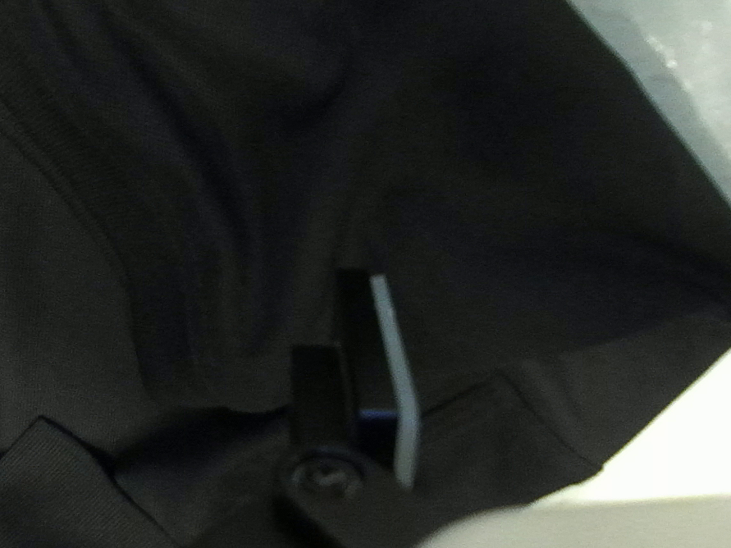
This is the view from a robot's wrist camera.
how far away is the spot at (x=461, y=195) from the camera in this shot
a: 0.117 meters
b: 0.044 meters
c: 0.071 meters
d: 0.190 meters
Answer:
d
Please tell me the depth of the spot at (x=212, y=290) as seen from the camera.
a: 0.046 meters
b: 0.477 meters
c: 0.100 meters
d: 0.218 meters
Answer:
d
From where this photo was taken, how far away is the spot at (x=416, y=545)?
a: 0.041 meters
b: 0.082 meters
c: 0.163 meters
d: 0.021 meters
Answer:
b
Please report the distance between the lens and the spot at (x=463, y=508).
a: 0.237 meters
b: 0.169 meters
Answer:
a
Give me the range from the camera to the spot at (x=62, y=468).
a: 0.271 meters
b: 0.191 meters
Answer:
a
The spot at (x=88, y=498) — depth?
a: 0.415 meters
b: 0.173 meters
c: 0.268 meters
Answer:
c
